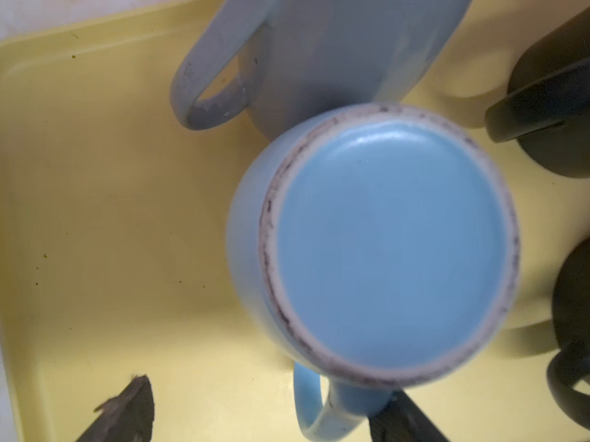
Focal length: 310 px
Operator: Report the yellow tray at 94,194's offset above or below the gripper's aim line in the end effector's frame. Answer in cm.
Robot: Up: 2.4 cm.
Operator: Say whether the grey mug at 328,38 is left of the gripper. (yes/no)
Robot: No.
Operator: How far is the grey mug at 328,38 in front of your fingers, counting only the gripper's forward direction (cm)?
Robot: 3.5 cm.
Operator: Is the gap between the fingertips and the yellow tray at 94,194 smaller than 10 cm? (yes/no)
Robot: No.
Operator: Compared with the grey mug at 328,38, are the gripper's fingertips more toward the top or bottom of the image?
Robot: Bottom.
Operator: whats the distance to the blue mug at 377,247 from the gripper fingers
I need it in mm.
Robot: 59 mm.
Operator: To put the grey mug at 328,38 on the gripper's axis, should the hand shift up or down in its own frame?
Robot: Up.
